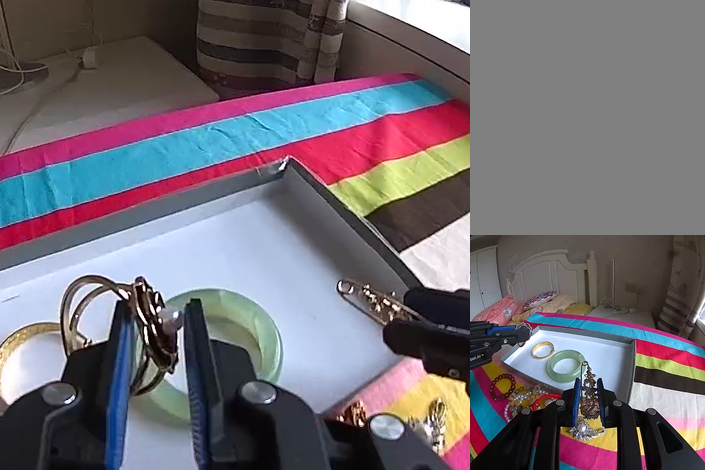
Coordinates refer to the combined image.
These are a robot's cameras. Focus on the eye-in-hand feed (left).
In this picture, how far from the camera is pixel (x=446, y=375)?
Its depth is about 147 millimeters.
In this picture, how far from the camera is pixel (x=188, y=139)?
Its depth is about 386 millimeters.
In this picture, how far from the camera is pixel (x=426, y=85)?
Its depth is about 528 millimeters.
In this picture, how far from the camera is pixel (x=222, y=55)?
Its depth is about 800 millimeters.
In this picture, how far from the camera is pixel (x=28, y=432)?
Its depth is about 59 millimeters.
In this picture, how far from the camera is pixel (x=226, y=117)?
Its depth is about 421 millimeters.
